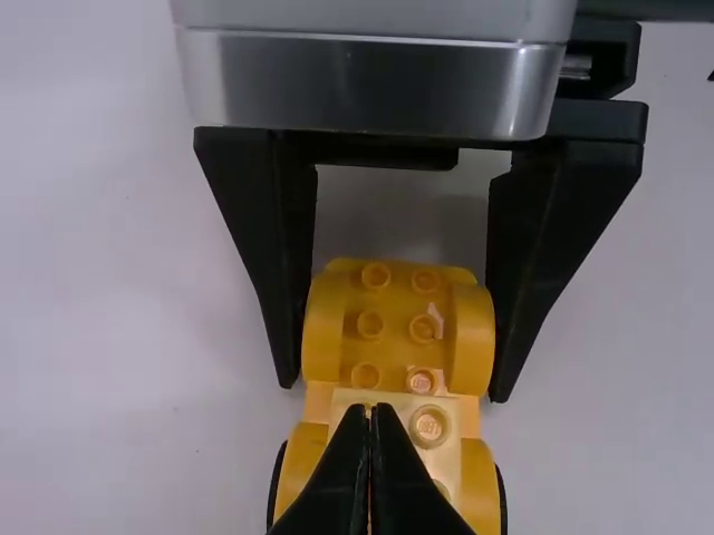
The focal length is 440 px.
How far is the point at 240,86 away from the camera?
6.5 cm

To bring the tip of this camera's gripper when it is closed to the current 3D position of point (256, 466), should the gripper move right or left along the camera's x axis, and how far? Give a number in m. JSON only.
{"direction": "left", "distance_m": 0.035}

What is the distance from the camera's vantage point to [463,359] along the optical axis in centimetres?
12.1

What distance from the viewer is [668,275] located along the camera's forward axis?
167 millimetres

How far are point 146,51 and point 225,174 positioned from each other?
6.09 inches

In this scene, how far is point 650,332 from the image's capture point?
0.157 meters

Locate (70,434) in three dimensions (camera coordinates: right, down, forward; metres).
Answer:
(-0.096, 0.053, 0.140)

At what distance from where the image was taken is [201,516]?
13.1 centimetres

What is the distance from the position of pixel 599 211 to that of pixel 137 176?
172 mm

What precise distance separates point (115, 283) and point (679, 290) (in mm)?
213

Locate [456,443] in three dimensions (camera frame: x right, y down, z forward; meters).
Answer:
(0.023, 0.044, 0.110)

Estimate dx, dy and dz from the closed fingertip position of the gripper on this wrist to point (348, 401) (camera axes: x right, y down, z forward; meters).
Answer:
(-0.005, 0.000, 0.020)

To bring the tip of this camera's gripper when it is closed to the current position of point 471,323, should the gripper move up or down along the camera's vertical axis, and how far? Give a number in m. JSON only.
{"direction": "up", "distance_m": 0.020}

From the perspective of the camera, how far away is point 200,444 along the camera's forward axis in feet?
0.458

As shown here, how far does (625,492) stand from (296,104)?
0.150m

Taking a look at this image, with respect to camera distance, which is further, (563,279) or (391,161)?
(391,161)

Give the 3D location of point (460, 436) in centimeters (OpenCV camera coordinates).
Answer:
(2.4, 4.3, 11.2)

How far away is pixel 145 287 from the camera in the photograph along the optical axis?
0.161 metres

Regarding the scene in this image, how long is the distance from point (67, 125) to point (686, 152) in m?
0.276

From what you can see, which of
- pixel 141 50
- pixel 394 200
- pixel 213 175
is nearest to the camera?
pixel 213 175

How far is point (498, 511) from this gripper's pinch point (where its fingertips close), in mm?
40

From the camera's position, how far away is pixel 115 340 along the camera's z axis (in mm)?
153

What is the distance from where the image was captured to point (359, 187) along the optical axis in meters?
0.180

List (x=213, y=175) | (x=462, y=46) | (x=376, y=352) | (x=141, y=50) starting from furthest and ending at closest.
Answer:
1. (x=141, y=50)
2. (x=376, y=352)
3. (x=213, y=175)
4. (x=462, y=46)

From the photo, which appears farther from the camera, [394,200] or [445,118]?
[394,200]

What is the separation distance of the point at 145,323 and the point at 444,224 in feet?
0.388

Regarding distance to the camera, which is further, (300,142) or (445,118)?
(300,142)
